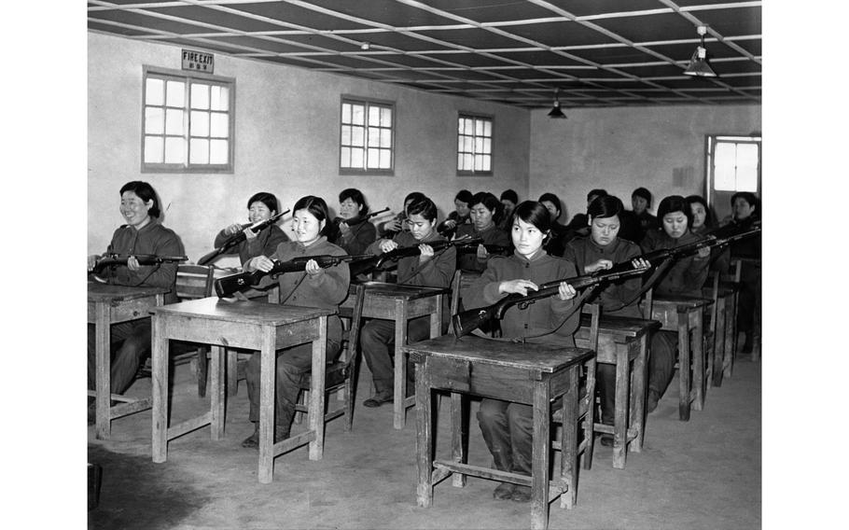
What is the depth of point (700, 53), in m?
5.50
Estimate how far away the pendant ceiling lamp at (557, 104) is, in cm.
1000.0
